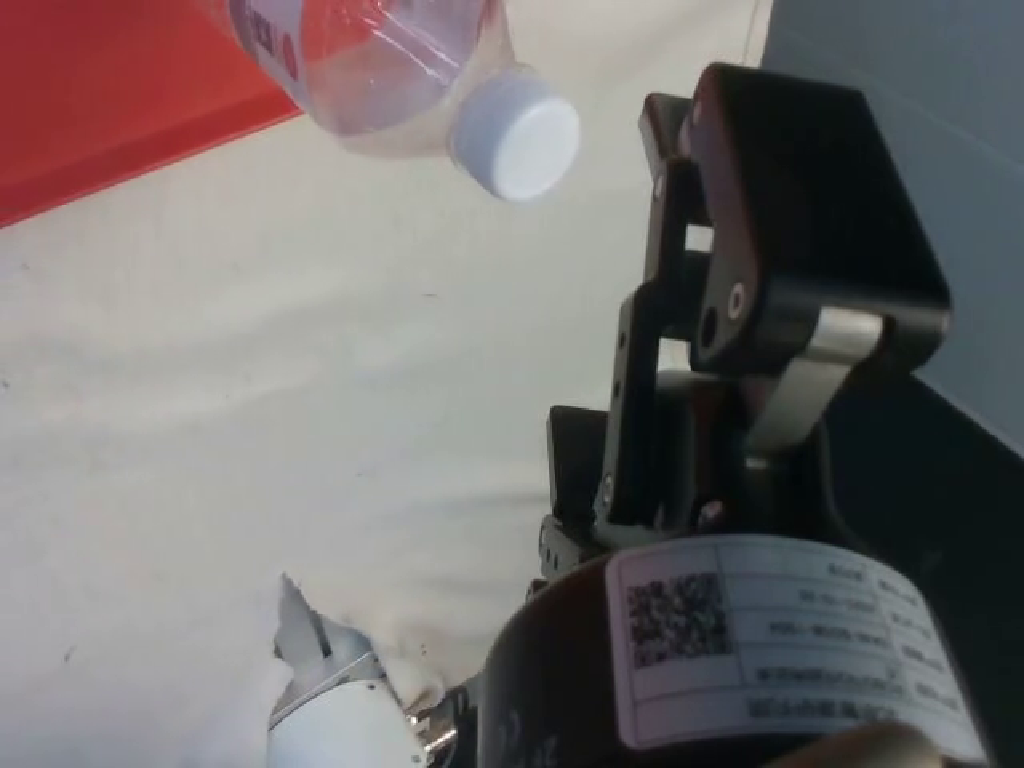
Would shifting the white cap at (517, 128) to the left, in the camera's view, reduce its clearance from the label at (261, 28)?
yes

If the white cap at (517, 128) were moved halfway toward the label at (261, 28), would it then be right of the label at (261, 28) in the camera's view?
yes

